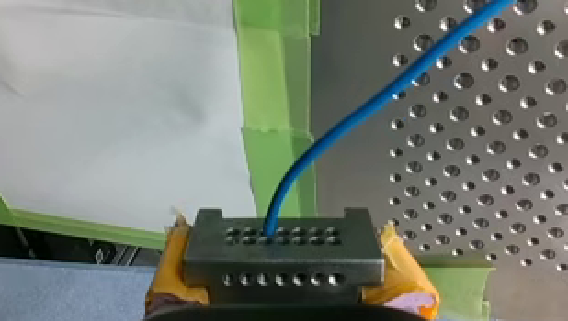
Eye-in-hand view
<question>How much distance separates the camera from the green tape near x=274, y=70 (inches)?</question>
<answer>11.8 in</answer>
<question>How much distance separates the camera from the spot at pixel x=545, y=221 (inches)?</question>
<answer>12.7 in</answer>
<question>How much distance separates the camera from the spot at pixel x=329, y=257 (inches)?</question>
<answer>4.6 in</answer>
<question>How much distance separates the camera from the spot at pixel x=539, y=230 (inches)?</question>
<answer>12.9 in</answer>
<question>How much distance separates the camera from the spot at pixel x=388, y=120 (inches)?</question>
<answer>11.9 in</answer>
